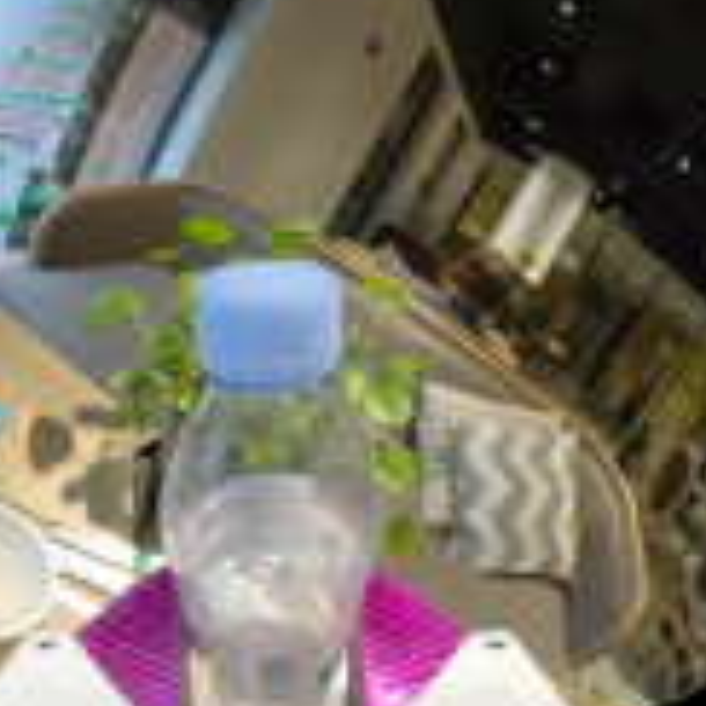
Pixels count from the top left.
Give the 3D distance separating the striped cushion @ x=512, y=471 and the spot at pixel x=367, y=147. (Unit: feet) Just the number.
9.1
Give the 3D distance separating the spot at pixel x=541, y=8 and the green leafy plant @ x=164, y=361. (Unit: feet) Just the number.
10.8
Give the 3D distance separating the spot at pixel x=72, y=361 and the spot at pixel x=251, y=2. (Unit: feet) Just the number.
4.6
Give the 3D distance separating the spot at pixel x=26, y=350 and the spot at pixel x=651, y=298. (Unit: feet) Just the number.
20.9
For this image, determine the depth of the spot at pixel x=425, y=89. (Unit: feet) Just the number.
12.2
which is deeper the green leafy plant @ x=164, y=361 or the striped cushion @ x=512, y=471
striped cushion
